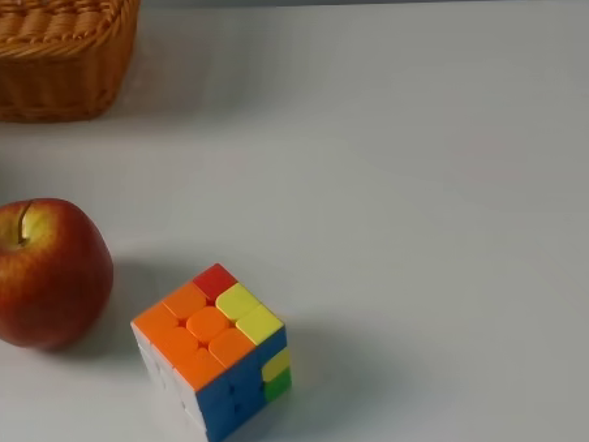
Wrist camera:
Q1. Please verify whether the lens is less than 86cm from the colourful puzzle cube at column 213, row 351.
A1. yes

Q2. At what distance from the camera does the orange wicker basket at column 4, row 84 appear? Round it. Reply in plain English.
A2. Seen from the camera, the orange wicker basket at column 4, row 84 lies at a depth of 53cm.

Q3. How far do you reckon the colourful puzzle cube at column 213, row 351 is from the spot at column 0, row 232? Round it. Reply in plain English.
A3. The vector from the colourful puzzle cube at column 213, row 351 to the spot at column 0, row 232 has a length of 13cm.

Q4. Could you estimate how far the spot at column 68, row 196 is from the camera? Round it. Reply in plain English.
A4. Looking through the camera, the spot at column 68, row 196 is about 52cm away.

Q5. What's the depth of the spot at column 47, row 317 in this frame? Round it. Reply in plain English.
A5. The spot at column 47, row 317 is at a depth of 40cm.

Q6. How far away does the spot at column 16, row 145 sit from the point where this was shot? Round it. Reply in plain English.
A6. Relative to the camera, the spot at column 16, row 145 sits at a depth of 56cm.

